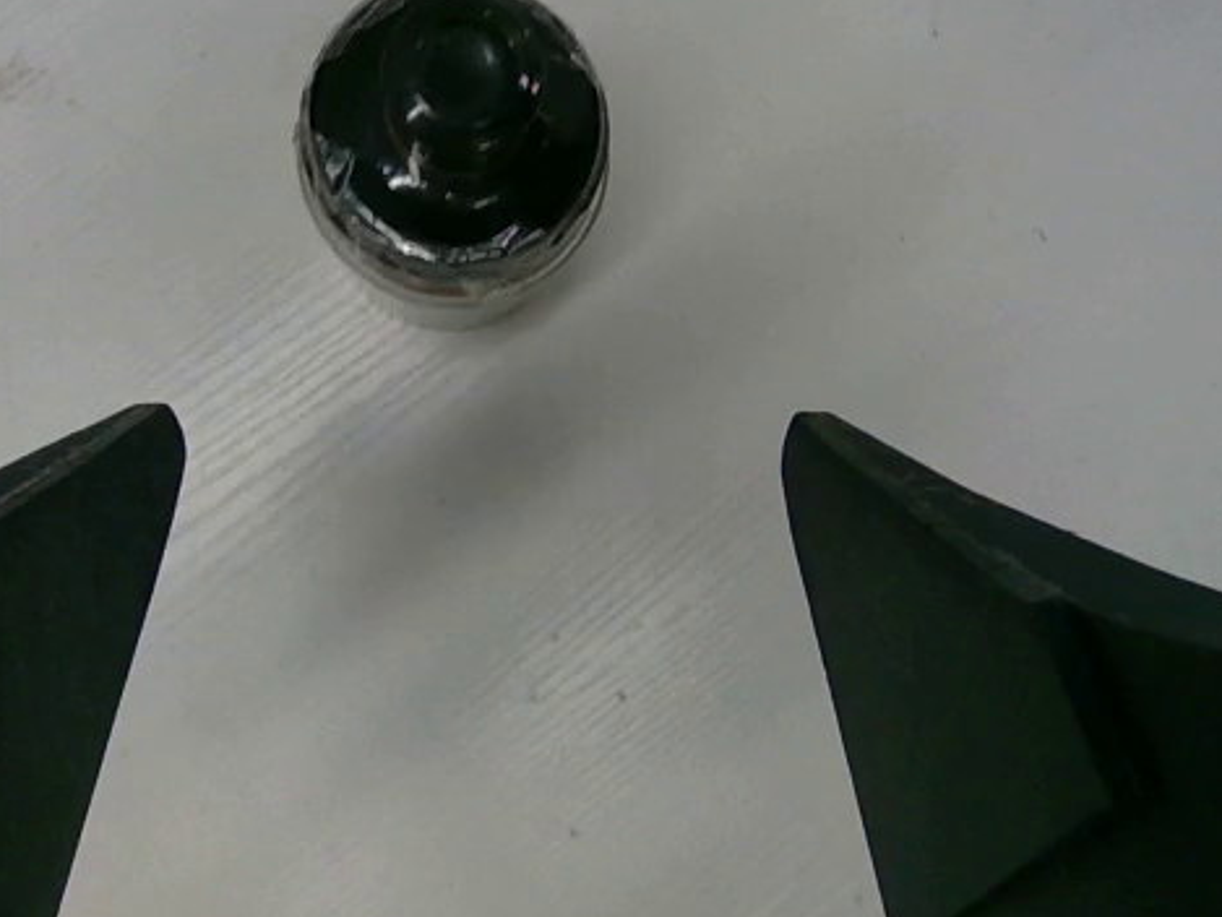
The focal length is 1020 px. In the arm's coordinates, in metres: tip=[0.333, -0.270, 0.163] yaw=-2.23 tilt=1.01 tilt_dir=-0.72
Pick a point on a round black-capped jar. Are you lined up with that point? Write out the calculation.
Round black-capped jar: at (454, 136)
Where the gripper would land if lowered vertically: (452, 438)
Error right in the picture ≈ -0.004 m
Error up in the picture ≈ 0.049 m
Picture right, in the arm's axes = (cos(yaw), sin(yaw)) = (cos(-2.23), sin(-2.23)) = (-0.612, -0.790)
Picture up, in the arm's axes = (-sin(yaw), cos(yaw)) = (0.790, -0.612)
Move = error right × picture right + error up × picture up = -0.004 × (-0.612, -0.790) + 0.049 × (0.790, -0.612) = (0.041, -0.027) m
Goal = tip + move = (0.333, -0.270) + (0.041, -0.027) = (0.374, -0.297) m
Length of the move = √(0.041² + (-0.027)²) = 0.049 m
Lined up (within 0.02 m)? 0.049 ≥ 0.02, so no
